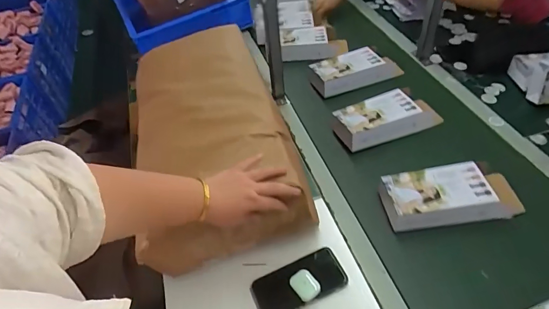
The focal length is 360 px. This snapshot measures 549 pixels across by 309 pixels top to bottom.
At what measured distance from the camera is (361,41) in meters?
1.056

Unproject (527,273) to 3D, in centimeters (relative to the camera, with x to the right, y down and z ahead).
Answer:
(46.6, 21.8, 66.4)

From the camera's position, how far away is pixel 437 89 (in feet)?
2.950

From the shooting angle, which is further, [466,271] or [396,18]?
[396,18]

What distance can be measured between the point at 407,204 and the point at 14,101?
1.571 meters

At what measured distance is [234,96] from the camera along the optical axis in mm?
755

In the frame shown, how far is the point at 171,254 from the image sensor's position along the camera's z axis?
58.6 centimetres

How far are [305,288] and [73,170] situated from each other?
40.3 centimetres

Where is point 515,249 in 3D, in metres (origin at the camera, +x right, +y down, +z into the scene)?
(0.447, 0.177, 0.669)

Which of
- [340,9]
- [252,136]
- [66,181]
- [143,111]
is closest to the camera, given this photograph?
[66,181]

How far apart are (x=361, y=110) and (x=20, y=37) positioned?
169.3cm

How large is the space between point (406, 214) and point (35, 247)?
563mm

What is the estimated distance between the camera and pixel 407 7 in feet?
3.733

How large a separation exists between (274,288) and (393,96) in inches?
19.96

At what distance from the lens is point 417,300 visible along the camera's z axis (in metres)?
0.742

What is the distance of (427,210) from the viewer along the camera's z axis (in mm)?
645

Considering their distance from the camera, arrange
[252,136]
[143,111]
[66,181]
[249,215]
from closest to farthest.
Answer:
[66,181] < [249,215] < [252,136] < [143,111]

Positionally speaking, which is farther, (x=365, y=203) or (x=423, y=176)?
(x=365, y=203)

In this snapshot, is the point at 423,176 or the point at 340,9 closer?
the point at 423,176

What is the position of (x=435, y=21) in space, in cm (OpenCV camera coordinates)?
(41.2, -34.1, 92.4)

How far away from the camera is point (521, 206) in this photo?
659 mm

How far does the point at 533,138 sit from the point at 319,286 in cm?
58.2

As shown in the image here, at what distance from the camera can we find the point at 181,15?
101.1cm
